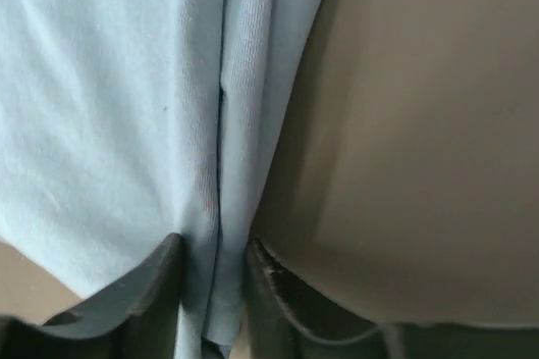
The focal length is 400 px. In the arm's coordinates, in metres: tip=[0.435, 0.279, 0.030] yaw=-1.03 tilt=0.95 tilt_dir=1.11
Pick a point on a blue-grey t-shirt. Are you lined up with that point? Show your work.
Blue-grey t-shirt: pixel (70, 93)
Going straight down, the gripper lands at: (213, 242)
Error right in the image ≈ -0.076 m
Error up in the image ≈ 0.058 m
Image right, in the arm's axes = (cos(yaw), sin(yaw)) = (cos(-1.03), sin(-1.03)) = (0.515, -0.857)
Image up, in the arm's axes = (-sin(yaw), cos(yaw)) = (0.857, 0.515)
Move = error right · image right + error up · image up = -0.076 · (0.515, -0.857) + 0.058 · (0.857, 0.515) = (0.011, 0.095) m
Goal = tip + move = (0.435, 0.279) + (0.011, 0.095) = (0.446, 0.374) m
Distance to move = √(0.011² + 0.095²) = 0.096 m
Lined up (within 0.02 m)? 0.096 ≥ 0.02, so no
